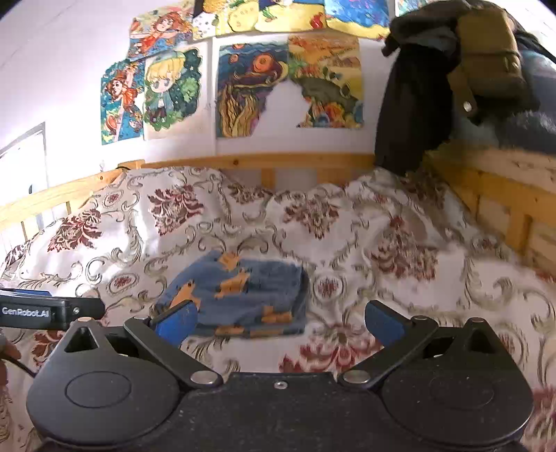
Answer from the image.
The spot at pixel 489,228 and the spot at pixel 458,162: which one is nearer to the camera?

spot at pixel 489,228

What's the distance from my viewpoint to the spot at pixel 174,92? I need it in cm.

83.4

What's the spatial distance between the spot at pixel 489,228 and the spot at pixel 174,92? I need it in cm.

111.7

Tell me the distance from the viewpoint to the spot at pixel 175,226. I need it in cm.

62.3

